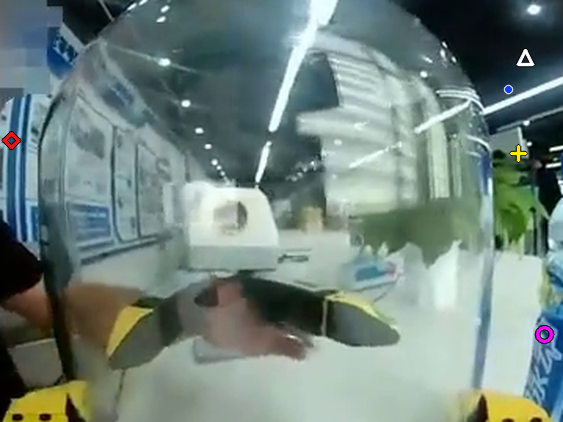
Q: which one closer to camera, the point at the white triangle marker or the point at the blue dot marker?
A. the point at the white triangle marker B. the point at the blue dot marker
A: A
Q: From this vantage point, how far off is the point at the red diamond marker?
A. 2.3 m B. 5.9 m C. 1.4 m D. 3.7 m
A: C
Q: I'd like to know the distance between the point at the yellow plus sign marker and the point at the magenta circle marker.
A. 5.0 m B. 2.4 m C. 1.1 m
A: A
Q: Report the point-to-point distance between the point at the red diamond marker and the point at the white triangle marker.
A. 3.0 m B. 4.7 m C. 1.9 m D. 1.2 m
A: B
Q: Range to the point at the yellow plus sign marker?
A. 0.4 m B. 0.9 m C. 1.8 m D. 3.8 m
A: D
